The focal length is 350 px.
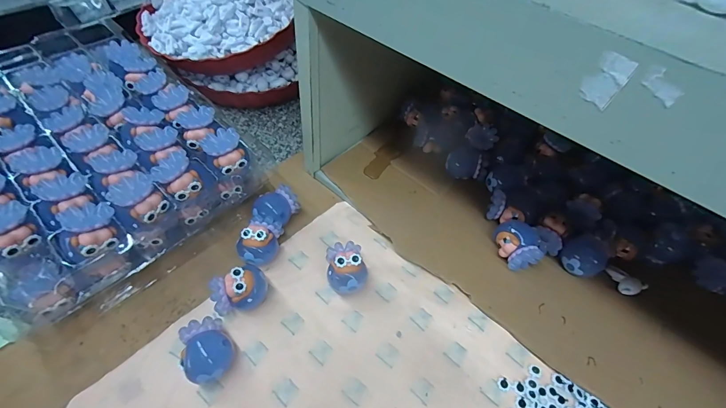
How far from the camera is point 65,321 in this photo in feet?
1.076

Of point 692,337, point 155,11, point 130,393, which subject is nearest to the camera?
point 130,393

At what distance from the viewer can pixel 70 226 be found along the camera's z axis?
11.23 inches

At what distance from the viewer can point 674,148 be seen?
17.9 cm

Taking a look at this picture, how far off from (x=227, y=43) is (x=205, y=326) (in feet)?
1.108

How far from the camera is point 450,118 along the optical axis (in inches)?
18.94

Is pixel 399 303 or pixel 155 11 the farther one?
pixel 155 11

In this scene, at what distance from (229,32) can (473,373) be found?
479mm

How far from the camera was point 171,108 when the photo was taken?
381mm

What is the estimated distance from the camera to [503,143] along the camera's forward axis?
0.462 meters

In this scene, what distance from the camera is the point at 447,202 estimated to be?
43.4cm

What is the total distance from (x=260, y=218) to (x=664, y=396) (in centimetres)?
41.9

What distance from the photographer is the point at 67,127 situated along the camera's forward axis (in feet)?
1.172

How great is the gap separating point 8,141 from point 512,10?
0.449m

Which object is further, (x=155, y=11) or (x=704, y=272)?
(x=155, y=11)

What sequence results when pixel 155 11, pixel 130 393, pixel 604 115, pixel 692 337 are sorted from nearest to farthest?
1. pixel 604 115
2. pixel 130 393
3. pixel 692 337
4. pixel 155 11

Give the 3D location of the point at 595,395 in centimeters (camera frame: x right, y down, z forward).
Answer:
(21.0, 17.3, 31.8)

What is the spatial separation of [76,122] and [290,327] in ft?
0.999

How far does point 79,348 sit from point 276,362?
0.177 metres

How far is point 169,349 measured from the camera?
0.325m

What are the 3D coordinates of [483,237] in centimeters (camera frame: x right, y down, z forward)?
(13.8, 3.8, 40.4)

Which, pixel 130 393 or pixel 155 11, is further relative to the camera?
pixel 155 11

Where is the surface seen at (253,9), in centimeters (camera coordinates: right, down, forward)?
(-14.3, -25.3, 46.1)
